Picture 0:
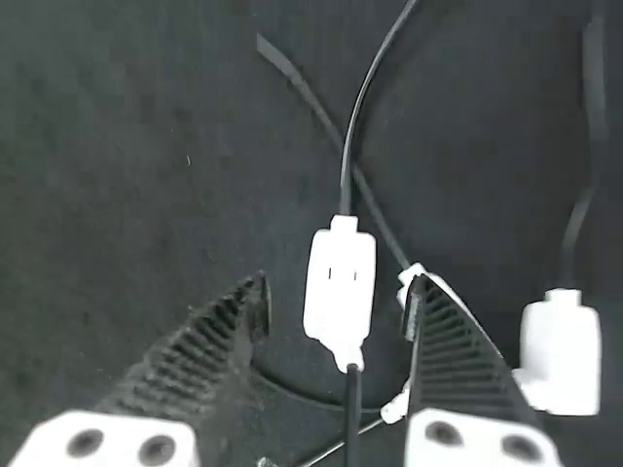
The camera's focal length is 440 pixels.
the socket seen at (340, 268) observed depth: 20.1cm.
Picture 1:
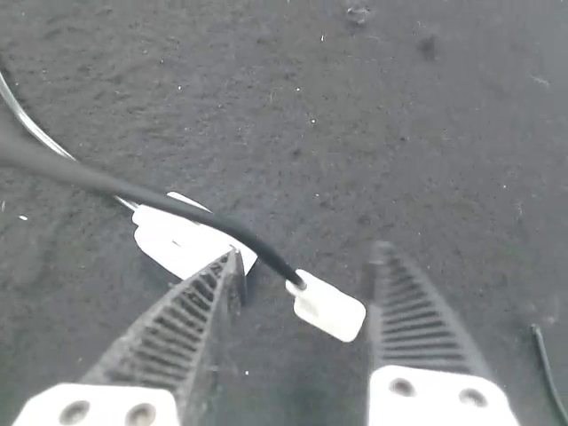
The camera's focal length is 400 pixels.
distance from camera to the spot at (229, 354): 17.4cm.
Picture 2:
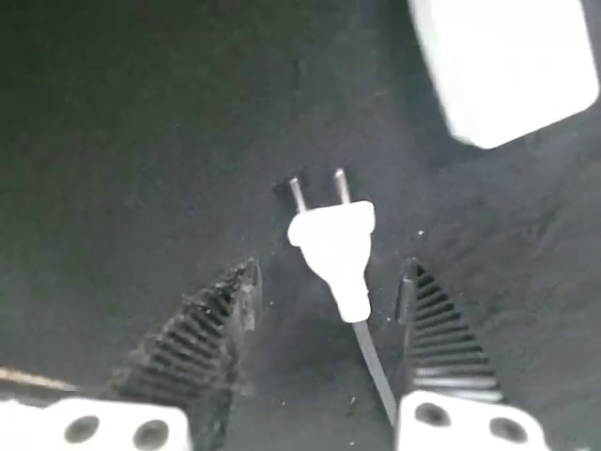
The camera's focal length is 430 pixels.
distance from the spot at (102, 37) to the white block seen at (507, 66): 9.8cm.
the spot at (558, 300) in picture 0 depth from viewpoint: 20.2cm.
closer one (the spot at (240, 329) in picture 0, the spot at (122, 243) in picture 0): The spot at (240, 329) in picture 0.
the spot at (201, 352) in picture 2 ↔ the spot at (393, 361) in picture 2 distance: 8.4cm.
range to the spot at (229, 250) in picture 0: 22.2cm.
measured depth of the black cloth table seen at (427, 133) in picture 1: 24.2cm.
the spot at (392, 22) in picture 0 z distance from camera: 21.7cm.
